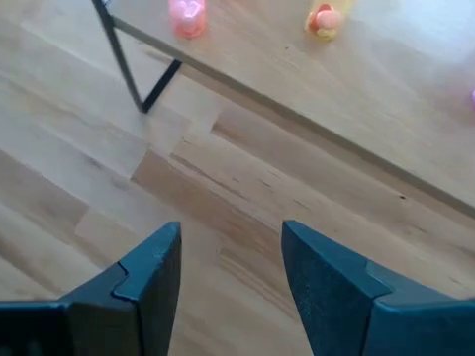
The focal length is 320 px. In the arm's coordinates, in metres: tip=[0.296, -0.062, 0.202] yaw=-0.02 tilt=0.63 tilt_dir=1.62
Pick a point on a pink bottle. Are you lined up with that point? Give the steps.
Pink bottle: pixel (185, 20)
Spot straight below the gripper: (227, 255)
Error right in the picture ≈ -0.027 m
Error up in the picture ≈ 0.137 m
Picture right, in the arm's axes = (cos(yaw), sin(yaw)) = (cos(-0.02), sin(-0.02)) = (1.000, -0.020)
Picture up, in the arm's axes = (-sin(yaw), cos(yaw)) = (0.020, 1.000)
Move = error right × picture right + error up × picture up = -0.027 × (1.000, -0.020) + 0.137 × (0.020, 1.000) = (-0.024, 0.138) m
New position = tip + move = (0.296, -0.062) + (-0.024, 0.138) = (0.272, 0.076) m
Length of the move = √((-0.024)² + 0.138²) = 0.140 m
Lined up (within 0.02 m)? 0.140 ≥ 0.02, so no
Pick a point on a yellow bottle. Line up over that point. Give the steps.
Yellow bottle: pixel (324, 15)
Spot straight below the gripper: (227, 255)
Error right in the picture ≈ 0.059 m
Error up in the picture ≈ 0.139 m
Picture right, in the arm's axes = (cos(yaw), sin(yaw)) = (cos(-0.02), sin(-0.02)) = (1.000, -0.020)
Picture up, in the arm's axes = (-sin(yaw), cos(yaw)) = (0.020, 1.000)
Move = error right × picture right + error up × picture up = 0.059 × (1.000, -0.020) + 0.139 × (0.020, 1.000) = (0.062, 0.138) m
New position = tip + move = (0.296, -0.062) + (0.062, 0.138) = (0.358, 0.076) m
Length of the move = √(0.062² + 0.138²) = 0.151 m
Lined up before the move (within 0.02 m)? 0.151 ≥ 0.02, so no
